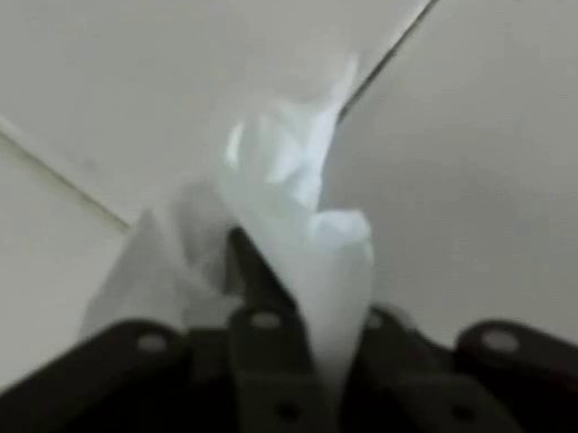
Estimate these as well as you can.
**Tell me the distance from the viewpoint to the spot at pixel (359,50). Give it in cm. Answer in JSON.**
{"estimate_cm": 17}

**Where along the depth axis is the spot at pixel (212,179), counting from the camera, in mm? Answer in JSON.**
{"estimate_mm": 171}

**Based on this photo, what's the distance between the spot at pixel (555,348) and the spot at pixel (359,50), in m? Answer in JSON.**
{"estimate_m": 0.07}

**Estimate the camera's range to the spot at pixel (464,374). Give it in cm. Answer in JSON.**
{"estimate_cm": 12}

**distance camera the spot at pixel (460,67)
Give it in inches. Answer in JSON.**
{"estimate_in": 7}

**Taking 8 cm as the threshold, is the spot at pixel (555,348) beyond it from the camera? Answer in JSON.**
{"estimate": true}

